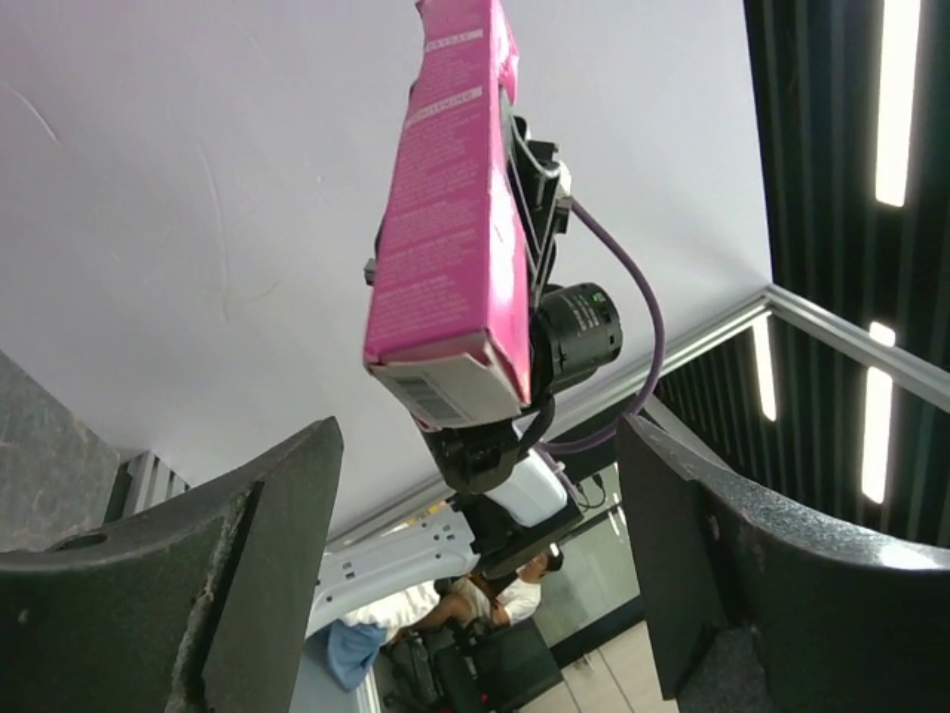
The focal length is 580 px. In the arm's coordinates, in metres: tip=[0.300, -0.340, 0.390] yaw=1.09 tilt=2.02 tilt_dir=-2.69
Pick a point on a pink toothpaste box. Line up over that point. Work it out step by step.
Pink toothpaste box: pixel (447, 348)
Where the gripper would land: (476, 431)
Offset right in the picture: about -0.019 m
Offset up in the picture: about -0.027 m, ignoring height (the point only appears above the landing spot because of the viewpoint)
Picture right, in the arm's axes = (cos(yaw), sin(yaw)) = (cos(1.09), sin(1.09)) = (0.462, 0.887)
Picture up, in the arm's axes = (-sin(yaw), cos(yaw)) = (-0.887, 0.462)
Move = offset right * picture right + offset up * picture up = -0.019 * (0.462, 0.887) + (-0.027) * (-0.887, 0.462) = (0.015, -0.029) m
New position = tip + move = (0.300, -0.340) + (0.015, -0.029) = (0.315, -0.369) m
Length of the move = sqrt(0.015^2 + (-0.029)^2) = 0.033 m
Lined up before the move (within 0.02 m)? 0.033 >= 0.02, so no
